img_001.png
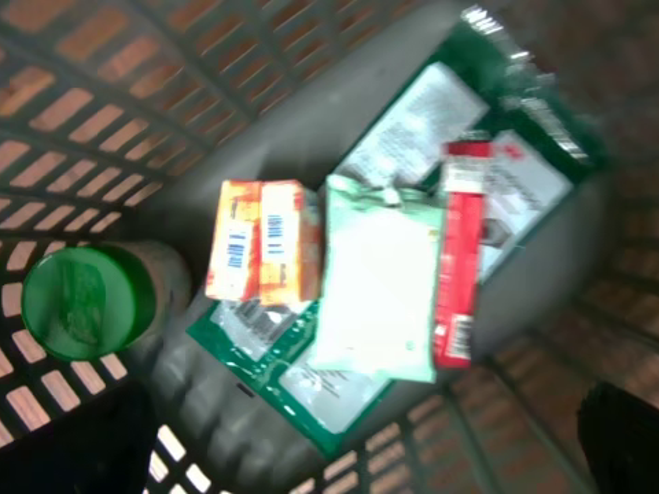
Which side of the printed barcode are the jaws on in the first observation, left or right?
left

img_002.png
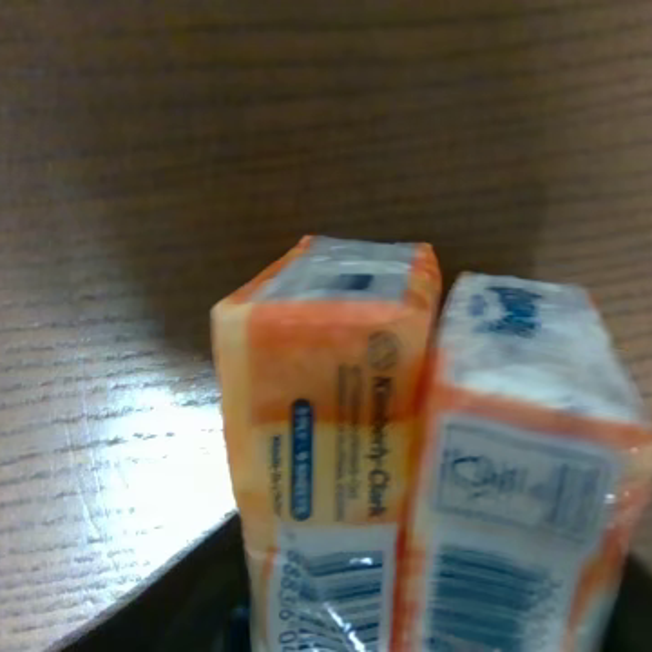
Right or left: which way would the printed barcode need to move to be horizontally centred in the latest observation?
left

